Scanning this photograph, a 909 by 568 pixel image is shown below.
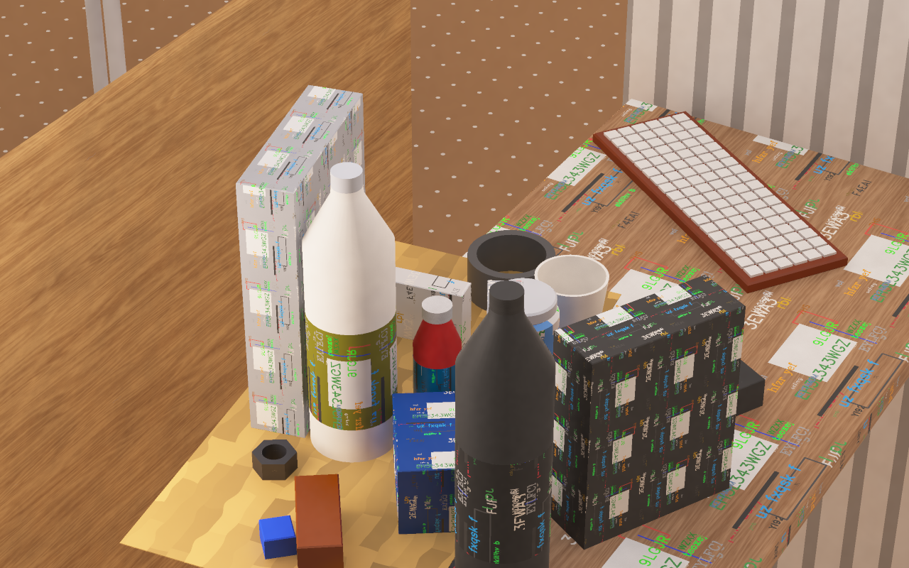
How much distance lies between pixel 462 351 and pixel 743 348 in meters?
0.515

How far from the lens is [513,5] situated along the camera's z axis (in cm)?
451.8

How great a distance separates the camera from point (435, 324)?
217.4 cm

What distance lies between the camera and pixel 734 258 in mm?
2488

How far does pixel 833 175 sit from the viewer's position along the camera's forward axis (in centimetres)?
266.4

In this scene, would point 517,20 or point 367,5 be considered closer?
point 367,5

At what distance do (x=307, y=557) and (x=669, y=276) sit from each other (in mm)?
631

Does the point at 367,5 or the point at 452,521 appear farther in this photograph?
the point at 367,5

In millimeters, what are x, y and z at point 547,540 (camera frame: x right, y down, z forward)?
(86, 235, 2057)

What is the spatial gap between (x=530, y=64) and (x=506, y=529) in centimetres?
239.6

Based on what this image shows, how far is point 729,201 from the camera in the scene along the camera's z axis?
2583 millimetres

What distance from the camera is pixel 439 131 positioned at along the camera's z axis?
13.472 feet

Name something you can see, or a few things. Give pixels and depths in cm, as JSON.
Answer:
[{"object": "block", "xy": [318, 522], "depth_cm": 206.9}, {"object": "box", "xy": [425, 461], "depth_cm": 209.4}]

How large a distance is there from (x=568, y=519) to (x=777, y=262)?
50.5cm

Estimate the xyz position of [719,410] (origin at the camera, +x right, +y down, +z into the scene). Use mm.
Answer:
(249, 120, 2116)

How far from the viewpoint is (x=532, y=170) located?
399.6 cm

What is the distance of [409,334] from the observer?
2.382 m

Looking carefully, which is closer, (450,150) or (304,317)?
(304,317)
